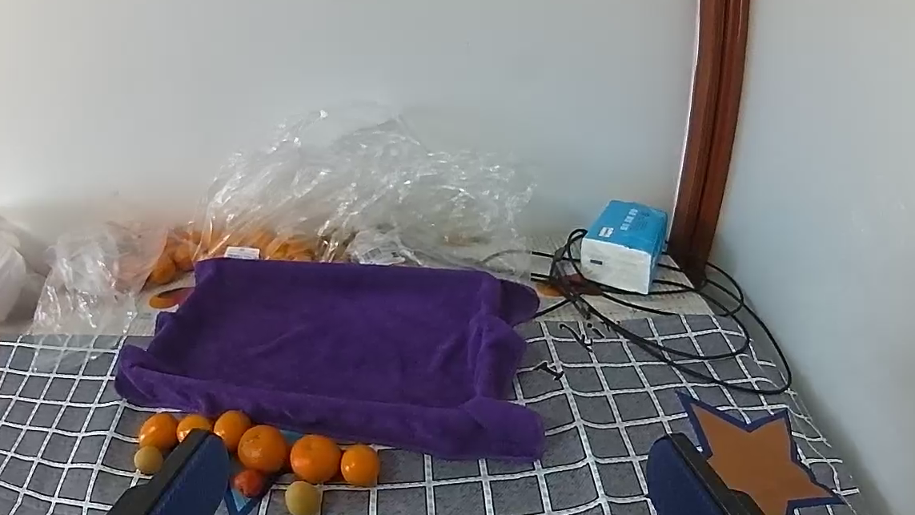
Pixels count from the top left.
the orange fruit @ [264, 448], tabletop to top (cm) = 2.5
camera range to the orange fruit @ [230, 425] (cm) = 37.1
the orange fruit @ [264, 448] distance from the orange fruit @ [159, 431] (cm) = 10.5
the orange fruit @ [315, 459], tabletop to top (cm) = 2.4
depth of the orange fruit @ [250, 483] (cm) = 33.5
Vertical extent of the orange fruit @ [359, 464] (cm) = 1.8
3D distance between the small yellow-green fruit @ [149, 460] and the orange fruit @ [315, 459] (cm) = 15.1
